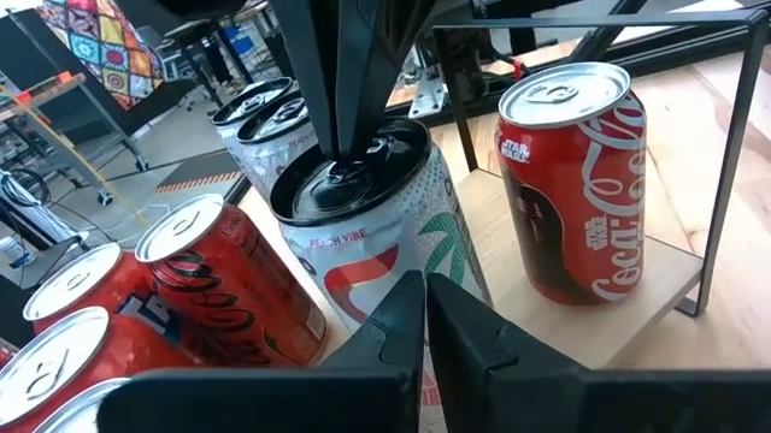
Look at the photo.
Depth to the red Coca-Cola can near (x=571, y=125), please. 156 mm.
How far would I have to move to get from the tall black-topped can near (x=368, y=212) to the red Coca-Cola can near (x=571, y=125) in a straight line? 98 mm.
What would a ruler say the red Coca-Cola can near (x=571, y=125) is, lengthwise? 129 mm.
